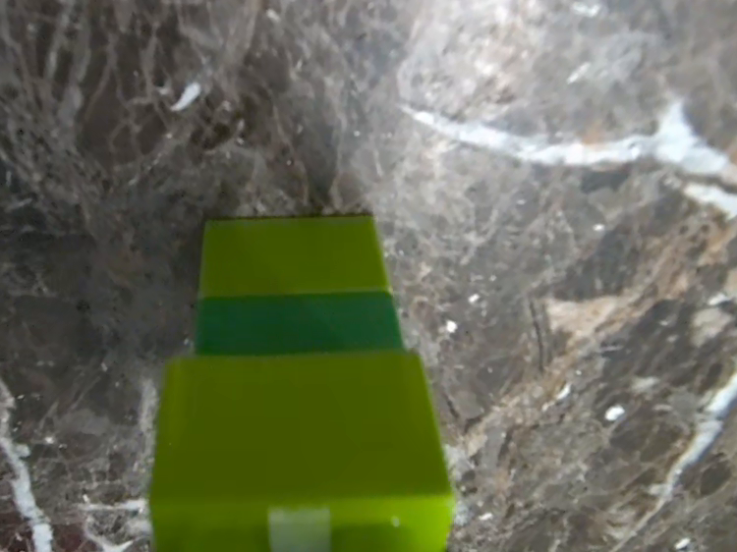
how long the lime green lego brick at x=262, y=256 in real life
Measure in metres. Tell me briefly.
0.031 m or so.
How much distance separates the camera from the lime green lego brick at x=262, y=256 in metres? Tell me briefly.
Looks like 0.113 m.
